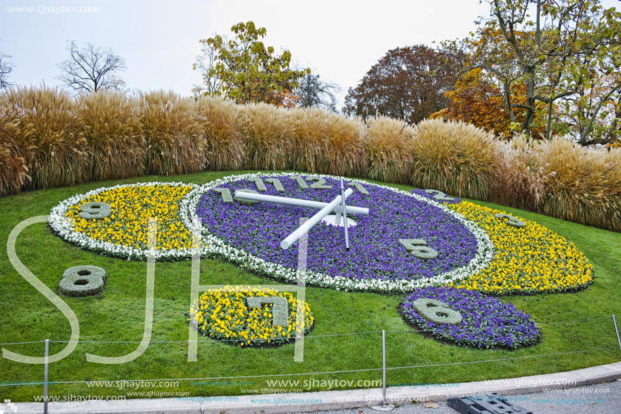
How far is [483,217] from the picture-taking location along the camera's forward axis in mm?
9227

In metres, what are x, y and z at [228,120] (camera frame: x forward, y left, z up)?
(9.97, 1.89, 1.98)

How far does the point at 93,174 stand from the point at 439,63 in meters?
29.2

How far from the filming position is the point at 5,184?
24.0 ft

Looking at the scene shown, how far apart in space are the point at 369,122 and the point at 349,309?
7.34 metres

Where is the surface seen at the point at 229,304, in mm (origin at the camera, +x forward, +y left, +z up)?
(5020, 936, -1132)

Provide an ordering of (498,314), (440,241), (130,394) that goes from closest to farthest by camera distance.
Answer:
1. (130,394)
2. (498,314)
3. (440,241)

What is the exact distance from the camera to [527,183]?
10.6 metres

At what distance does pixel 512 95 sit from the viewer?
850 inches

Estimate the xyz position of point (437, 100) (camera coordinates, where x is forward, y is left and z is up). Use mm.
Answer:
(30891, -9049, 7597)

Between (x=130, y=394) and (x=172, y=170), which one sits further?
(x=172, y=170)

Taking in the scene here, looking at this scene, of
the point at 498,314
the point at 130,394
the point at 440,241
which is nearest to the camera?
the point at 130,394

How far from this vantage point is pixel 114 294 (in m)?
5.07

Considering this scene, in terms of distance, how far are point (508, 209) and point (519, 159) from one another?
140 cm

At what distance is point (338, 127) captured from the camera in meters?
11.0

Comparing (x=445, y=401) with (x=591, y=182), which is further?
(x=591, y=182)

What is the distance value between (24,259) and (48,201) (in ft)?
6.54

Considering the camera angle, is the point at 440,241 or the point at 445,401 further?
the point at 440,241

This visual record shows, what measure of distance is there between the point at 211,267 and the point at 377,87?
30.5 meters

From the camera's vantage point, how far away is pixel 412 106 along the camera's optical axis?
32812 mm

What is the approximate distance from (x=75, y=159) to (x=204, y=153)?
104 inches

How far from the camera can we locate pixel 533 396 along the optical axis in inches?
171

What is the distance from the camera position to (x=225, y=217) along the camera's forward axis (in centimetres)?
736
